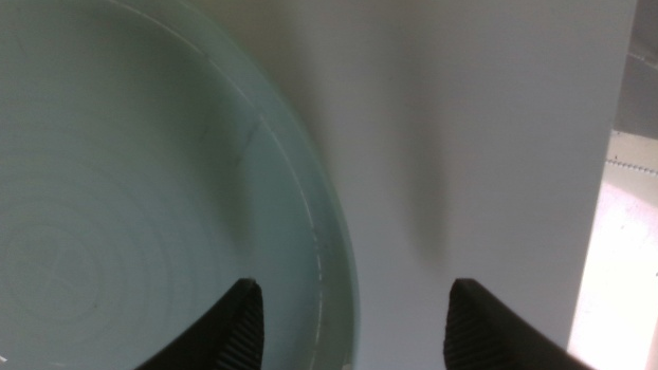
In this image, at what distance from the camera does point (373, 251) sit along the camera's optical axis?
130 millimetres

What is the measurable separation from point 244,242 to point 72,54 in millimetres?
67

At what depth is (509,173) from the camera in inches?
4.80

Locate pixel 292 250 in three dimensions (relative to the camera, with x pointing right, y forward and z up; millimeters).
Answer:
(-10, 130, -18)

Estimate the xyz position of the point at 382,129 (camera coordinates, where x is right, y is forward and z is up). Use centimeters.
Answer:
(1.4, 12.3, 1.4)

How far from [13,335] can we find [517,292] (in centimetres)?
14.9

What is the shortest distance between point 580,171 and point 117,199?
0.122 m

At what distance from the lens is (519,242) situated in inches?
4.92

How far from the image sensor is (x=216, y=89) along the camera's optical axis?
0.404 ft

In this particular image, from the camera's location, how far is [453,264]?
128 mm

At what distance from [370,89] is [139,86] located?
0.198ft

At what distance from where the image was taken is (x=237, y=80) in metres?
0.123

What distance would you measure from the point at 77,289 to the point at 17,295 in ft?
0.065

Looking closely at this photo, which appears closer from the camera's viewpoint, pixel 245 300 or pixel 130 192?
pixel 245 300

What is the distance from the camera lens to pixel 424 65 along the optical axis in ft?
0.389

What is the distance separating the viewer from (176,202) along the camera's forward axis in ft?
0.434

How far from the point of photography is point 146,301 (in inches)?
5.45

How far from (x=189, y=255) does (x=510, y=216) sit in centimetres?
8.7

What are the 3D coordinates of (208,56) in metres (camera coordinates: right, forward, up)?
(-0.031, 0.122, 0.033)
